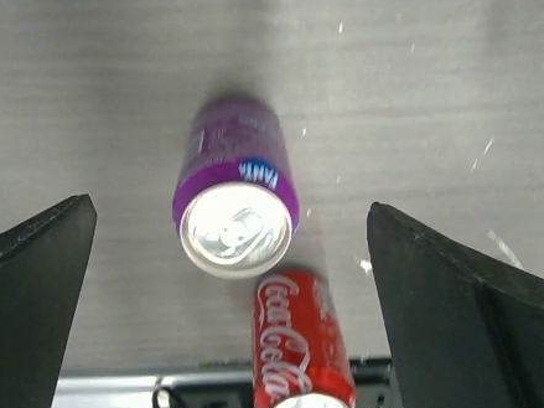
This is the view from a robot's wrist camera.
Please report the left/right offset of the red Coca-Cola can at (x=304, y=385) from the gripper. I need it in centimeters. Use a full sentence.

The TCP must translate sideways to align with the red Coca-Cola can at (x=304, y=385), by 4.2 cm to the right.

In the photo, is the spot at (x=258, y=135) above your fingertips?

Yes.

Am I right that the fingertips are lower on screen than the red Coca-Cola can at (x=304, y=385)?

No.

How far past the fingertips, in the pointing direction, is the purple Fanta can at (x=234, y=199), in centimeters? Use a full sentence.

Ignoring sideways offset, the purple Fanta can at (x=234, y=199) is ahead of the fingertips along the approach axis by 4.6 cm.

